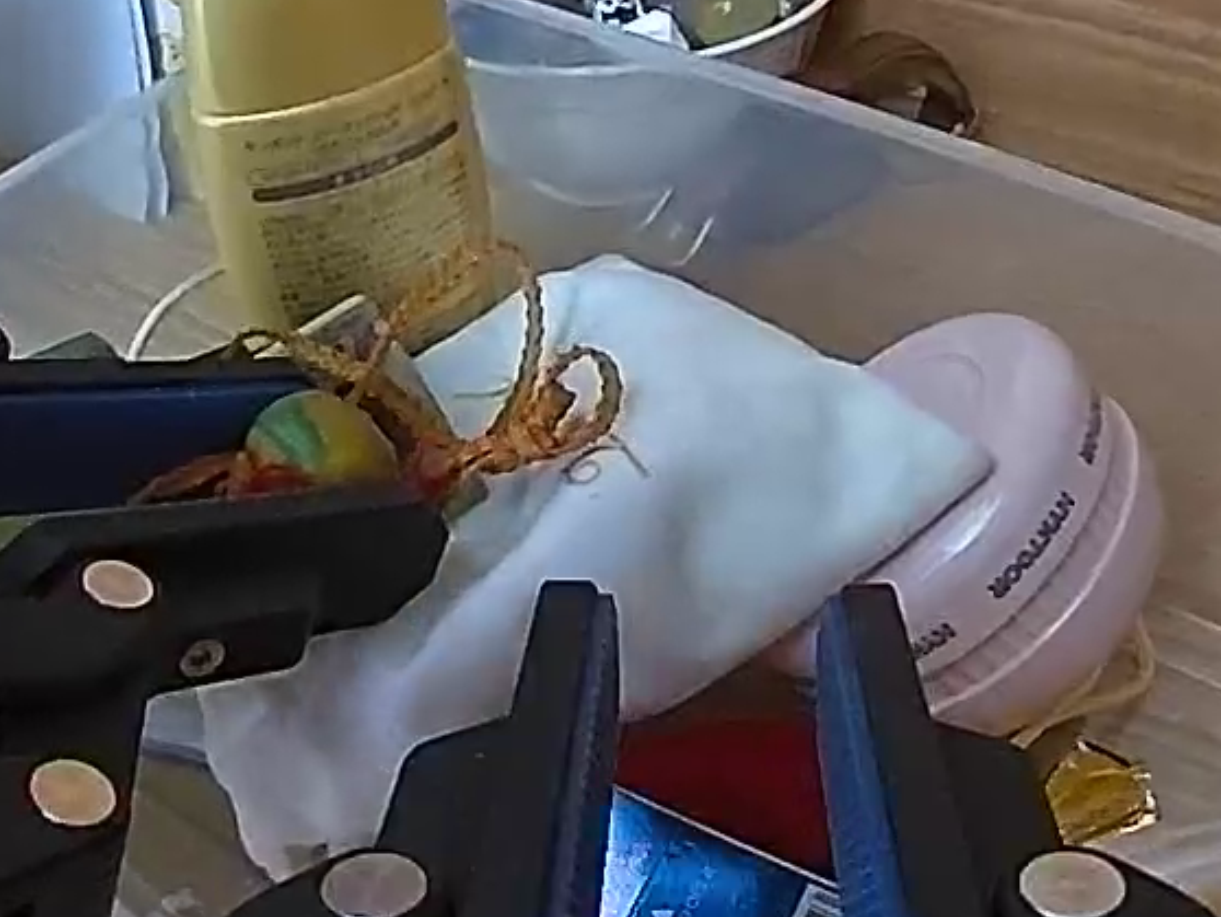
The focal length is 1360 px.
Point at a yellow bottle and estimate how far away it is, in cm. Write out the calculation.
Location: (342, 114)
Edge pixels: (186, 175), (468, 96)
Apparent size = √((468 − 186)² + (175 − 96)²) = 293 px
Actual size ≈ 4.8 cm
Depth = focal length × actual size / apparent size = 1360 × 4.8 / 293 = 22.3 cm
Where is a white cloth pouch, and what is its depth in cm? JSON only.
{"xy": [723, 465], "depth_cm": 16.4}
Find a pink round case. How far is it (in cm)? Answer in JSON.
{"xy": [1042, 554], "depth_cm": 16.3}
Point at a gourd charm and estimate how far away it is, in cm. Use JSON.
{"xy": [318, 436], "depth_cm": 15.8}
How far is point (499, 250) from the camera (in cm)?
24.2
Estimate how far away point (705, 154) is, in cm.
23.1
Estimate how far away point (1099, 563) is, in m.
0.168
